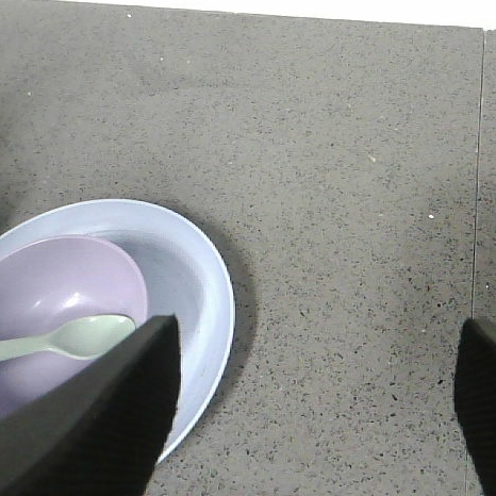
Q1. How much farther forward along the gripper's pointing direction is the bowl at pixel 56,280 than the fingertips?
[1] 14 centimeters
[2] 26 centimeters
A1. [2] 26 centimeters

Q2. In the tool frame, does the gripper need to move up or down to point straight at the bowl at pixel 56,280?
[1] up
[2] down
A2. [2] down

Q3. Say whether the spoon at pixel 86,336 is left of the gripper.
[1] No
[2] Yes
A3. [2] Yes

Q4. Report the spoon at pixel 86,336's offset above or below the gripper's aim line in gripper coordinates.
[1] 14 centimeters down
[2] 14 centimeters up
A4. [1] 14 centimeters down

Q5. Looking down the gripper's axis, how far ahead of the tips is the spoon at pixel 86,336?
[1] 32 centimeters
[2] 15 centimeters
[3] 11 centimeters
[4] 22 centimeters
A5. [4] 22 centimeters

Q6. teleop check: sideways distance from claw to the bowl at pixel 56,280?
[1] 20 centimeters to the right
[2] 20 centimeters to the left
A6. [2] 20 centimeters to the left

